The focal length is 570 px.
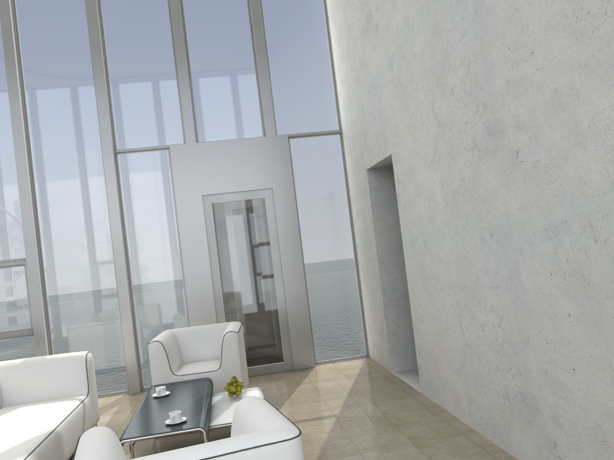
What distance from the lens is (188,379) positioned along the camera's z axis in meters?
5.15

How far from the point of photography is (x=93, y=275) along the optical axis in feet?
20.9

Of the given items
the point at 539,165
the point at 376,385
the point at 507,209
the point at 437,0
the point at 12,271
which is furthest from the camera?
the point at 12,271

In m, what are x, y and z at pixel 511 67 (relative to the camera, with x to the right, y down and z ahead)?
(1.04, -0.83, 2.91)

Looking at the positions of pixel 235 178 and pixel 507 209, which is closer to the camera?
pixel 507 209

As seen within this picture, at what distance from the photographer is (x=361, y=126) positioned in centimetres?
592

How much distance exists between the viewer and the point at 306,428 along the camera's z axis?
14.3 ft

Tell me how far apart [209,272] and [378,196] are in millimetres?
2082

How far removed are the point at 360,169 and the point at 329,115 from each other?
1.05m

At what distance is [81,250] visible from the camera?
6368 mm

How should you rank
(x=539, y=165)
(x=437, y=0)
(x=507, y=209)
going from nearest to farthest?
1. (x=539, y=165)
2. (x=507, y=209)
3. (x=437, y=0)

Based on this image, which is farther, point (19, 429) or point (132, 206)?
point (132, 206)

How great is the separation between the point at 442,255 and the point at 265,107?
3.31 metres

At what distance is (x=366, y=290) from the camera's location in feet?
21.4

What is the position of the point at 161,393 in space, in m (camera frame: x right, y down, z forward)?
(-1.09, 1.23, 4.28)

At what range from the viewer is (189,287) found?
6.40 metres

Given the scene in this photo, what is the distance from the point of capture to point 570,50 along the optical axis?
2.42 m

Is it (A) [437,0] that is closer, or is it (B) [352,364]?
(A) [437,0]

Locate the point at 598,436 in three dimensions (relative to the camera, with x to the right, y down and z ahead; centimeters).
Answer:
(129, 92, 253)

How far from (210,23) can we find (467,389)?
5.00 metres

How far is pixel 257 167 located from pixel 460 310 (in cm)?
337

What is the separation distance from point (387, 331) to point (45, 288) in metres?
3.75

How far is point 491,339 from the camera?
11.4 feet
